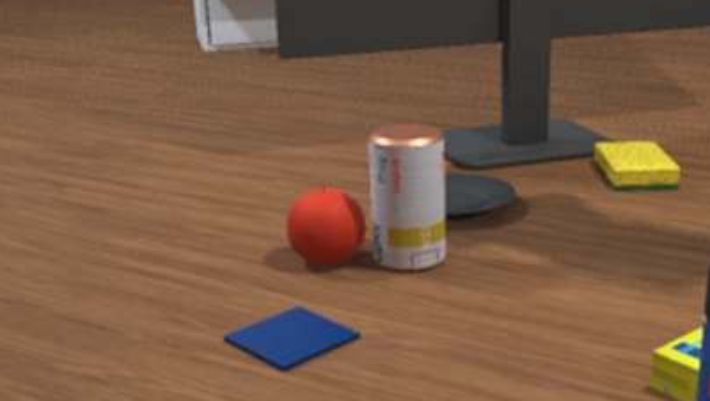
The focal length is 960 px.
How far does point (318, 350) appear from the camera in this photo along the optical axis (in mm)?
712

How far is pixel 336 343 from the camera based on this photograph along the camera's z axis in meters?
0.722

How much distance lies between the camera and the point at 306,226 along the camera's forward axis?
33.48 inches

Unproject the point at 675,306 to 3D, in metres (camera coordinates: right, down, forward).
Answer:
(0.261, 0.086, 0.766)

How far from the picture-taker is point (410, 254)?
848 mm

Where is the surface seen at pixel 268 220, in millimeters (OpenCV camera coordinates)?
(-89, 22, 1008)

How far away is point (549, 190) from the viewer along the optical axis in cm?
106.5

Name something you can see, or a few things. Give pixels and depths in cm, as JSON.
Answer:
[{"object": "can", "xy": [407, 197], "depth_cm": 83.2}, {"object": "sponge", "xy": [636, 167], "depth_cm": 104.6}]

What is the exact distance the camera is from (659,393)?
63.7 centimetres

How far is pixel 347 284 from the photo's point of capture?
0.838m

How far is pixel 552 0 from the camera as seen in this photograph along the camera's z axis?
119.5cm
